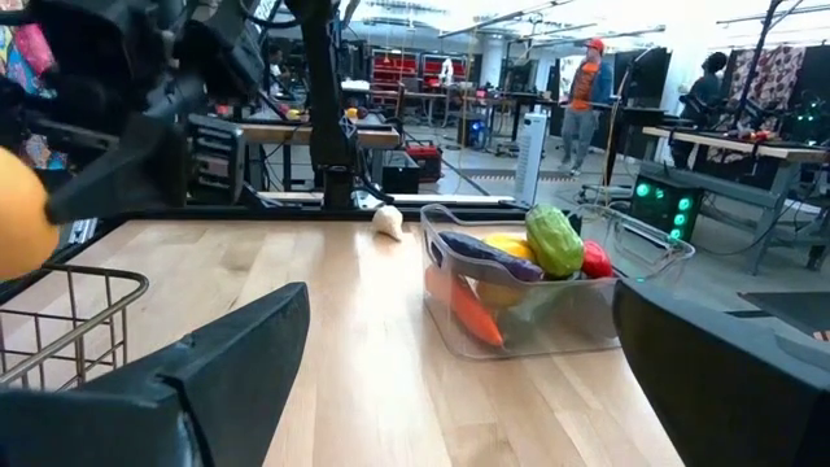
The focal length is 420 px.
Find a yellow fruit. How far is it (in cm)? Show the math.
Pixel: (27, 231)
Edge pixels: (29, 167), (29, 271)
Apparent size = 271 - 167 = 104 px
Real size ~ 4.7 cm
Distance = focal length * real size / apparent size = 420 * 4.7 / 104 = 19.0 cm
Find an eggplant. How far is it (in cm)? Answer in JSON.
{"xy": [494, 253], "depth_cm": 41.3}
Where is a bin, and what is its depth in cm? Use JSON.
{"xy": [546, 317], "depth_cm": 39.4}
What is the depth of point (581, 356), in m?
0.41
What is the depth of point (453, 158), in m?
4.68
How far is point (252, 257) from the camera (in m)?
0.58
